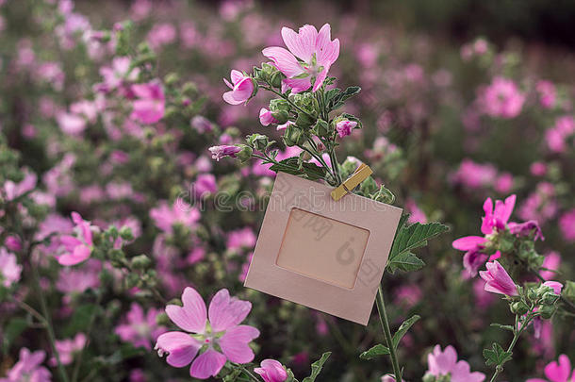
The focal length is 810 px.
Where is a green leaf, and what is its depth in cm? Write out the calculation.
Location: (411, 243)
Endpoints: (389, 271), (433, 222)
Apparent size = √((433 - 389)² + (271 - 222)²) = 66 px
Physical size ≈ 4.8 cm
Depth = focal length × physical size / apparent size = 810 × 4.8 / 66 = 58.9 cm
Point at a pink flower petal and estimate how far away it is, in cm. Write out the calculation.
Location: (188, 312)
Endpoints: (186, 288), (191, 332)
Apparent size = √((191 - 186)² + (332 - 288)²) = 44 px
Physical size ≈ 3.3 cm
Depth = focal length × physical size / apparent size = 810 × 3.3 / 44 = 60.8 cm
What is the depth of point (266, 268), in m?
0.591
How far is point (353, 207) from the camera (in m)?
0.587
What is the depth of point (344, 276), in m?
0.590
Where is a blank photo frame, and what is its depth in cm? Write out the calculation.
Location: (323, 248)
Endpoints: (263, 224), (382, 273)
Apparent size = √((382 - 263)² + (273 - 224)²) = 129 px
Physical size ≈ 9.4 cm
Depth = focal length × physical size / apparent size = 810 × 9.4 / 129 = 59.0 cm
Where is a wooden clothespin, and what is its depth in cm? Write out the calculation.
Location: (352, 181)
Endpoints: (332, 198), (369, 167)
Apparent size = √((369 - 332)² + (198 - 167)²) = 48 px
Physical size ≈ 3.5 cm
Depth = focal length × physical size / apparent size = 810 × 3.5 / 48 = 59.1 cm
